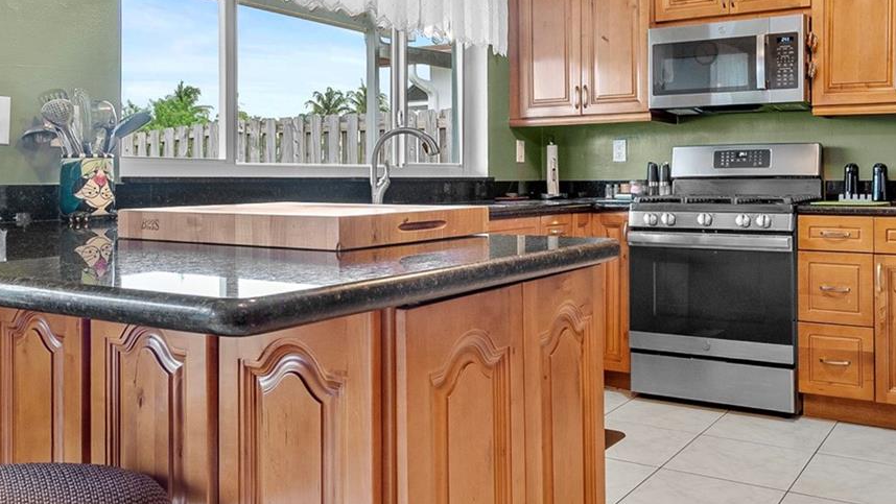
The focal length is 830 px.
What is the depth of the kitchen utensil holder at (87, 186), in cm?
235.5
